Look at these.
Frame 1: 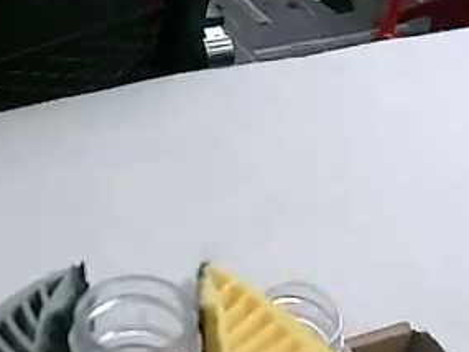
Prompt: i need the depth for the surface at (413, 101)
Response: 469 millimeters.

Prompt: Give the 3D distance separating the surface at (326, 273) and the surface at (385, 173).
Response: 87 millimeters.

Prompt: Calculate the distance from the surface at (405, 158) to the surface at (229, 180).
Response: 101 millimeters.

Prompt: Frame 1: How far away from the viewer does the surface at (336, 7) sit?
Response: 2148 millimeters.

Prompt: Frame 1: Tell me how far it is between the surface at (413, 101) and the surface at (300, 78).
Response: 71 millimeters.

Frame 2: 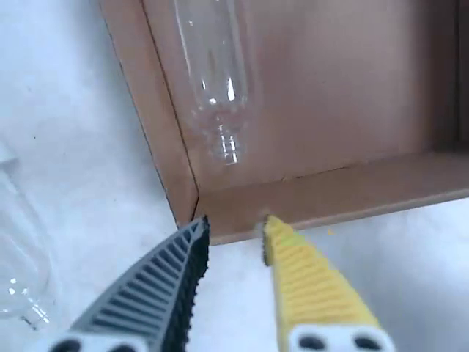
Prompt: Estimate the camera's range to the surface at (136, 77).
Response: 153 millimeters.

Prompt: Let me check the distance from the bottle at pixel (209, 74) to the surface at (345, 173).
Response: 97 millimeters.

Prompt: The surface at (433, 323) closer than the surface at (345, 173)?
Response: No.

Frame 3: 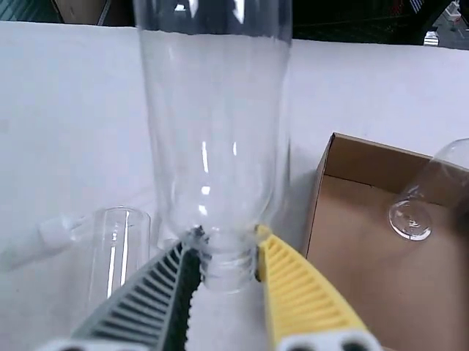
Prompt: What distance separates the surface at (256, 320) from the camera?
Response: 247 millimeters.

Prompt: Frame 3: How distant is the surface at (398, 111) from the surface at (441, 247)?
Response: 171 millimeters.

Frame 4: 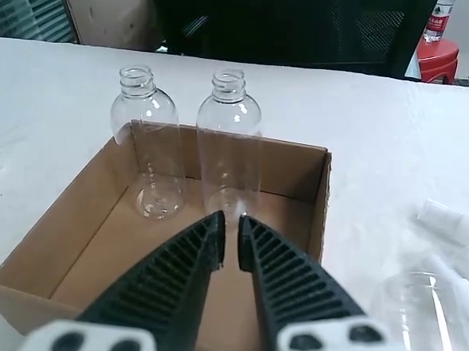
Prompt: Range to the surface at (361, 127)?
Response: 407 millimeters.

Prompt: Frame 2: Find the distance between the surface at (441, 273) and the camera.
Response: 222 millimeters.

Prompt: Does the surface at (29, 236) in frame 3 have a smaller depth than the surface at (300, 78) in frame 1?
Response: Yes.

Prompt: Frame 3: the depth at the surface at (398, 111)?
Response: 390 millimeters.

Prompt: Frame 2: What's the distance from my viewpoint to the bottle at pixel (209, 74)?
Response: 187 millimeters.

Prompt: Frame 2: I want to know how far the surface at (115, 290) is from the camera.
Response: 90 millimeters.

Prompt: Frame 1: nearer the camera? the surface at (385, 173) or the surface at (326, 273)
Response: The surface at (326, 273).

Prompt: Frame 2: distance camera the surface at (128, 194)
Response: 206 millimeters.

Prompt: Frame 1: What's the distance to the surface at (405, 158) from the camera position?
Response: 423 millimeters.

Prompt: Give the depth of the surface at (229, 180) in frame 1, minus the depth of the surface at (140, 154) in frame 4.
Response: 152 millimeters.

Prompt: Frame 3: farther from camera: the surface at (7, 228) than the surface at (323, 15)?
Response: No.

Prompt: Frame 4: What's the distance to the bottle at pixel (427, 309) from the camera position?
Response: 232 millimeters.

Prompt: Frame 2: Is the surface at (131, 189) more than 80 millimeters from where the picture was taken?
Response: Yes.

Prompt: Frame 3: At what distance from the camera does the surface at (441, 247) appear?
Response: 290 millimeters.

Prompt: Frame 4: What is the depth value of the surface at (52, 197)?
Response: 314 millimeters.

